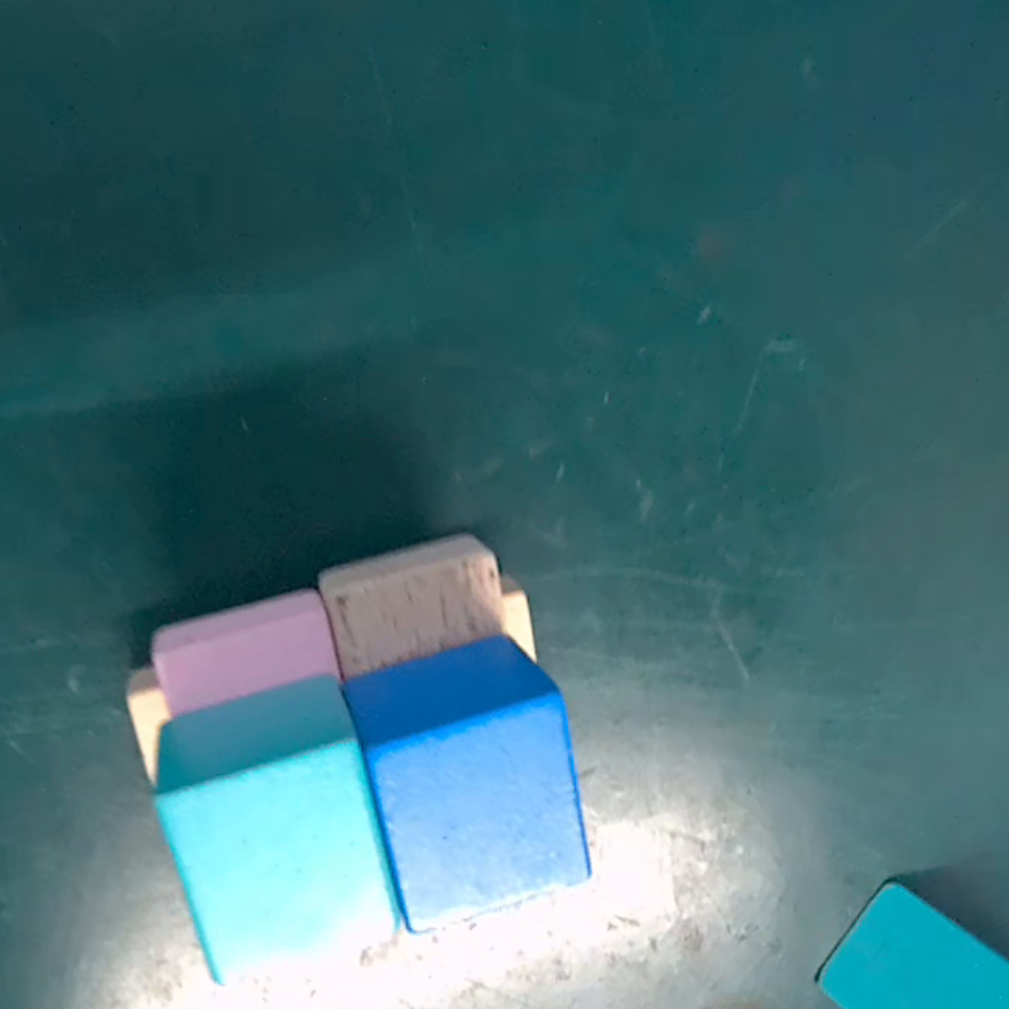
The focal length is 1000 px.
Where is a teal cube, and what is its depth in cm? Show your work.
Pixel: (260, 760)
Opposite edges: (173, 851), (373, 806)
Apparent size = √((373 − 173)² + (851 − 806)²) = 205 px
Actual size ≈ 3.0 cm
Depth = focal length × actual size ÷ apparent size = 1000 × 3.0 ÷ 205 = 14.6 cm
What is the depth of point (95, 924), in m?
0.21
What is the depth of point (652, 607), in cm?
20.8
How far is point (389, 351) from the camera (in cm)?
18.7
